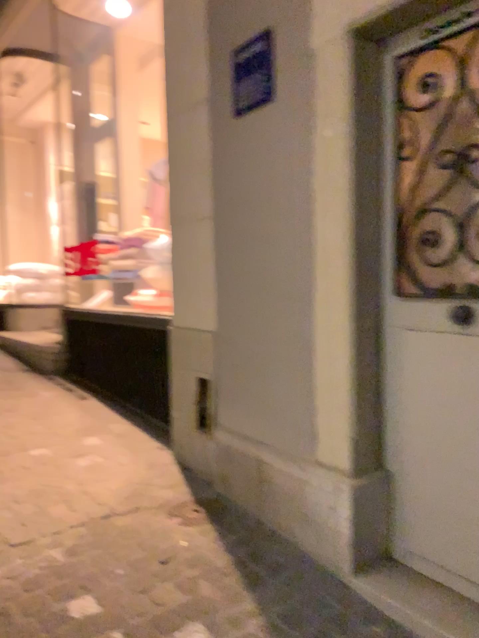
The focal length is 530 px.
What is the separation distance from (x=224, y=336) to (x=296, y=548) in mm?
923

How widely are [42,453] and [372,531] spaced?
1720 millimetres

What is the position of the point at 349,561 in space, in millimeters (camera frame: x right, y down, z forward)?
(375, 842, 1807)

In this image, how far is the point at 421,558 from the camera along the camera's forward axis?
1.77 meters

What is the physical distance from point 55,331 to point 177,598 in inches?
115

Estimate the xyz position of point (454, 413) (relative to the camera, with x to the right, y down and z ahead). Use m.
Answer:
(0.68, 0.32, 1.68)

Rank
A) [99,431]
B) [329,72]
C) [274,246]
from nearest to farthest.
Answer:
[329,72]
[274,246]
[99,431]

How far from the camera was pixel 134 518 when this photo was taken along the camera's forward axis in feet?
7.21

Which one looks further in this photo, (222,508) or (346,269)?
(222,508)

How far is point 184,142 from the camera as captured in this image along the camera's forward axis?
251 centimetres

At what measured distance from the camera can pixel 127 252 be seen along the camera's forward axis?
12.0 ft

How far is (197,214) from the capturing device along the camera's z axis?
2.50 metres

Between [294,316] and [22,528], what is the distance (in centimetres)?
135

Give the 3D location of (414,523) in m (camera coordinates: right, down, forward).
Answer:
(0.59, 0.71, 1.79)

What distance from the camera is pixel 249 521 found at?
221cm

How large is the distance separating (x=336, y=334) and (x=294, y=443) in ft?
1.58

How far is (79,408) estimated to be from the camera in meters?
3.45

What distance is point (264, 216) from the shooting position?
2172 millimetres

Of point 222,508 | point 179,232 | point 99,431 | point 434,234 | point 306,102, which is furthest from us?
point 99,431

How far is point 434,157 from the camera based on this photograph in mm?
1637

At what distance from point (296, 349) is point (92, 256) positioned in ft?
8.36

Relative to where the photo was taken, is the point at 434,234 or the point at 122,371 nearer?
the point at 434,234

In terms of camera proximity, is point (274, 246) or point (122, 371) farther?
point (122, 371)
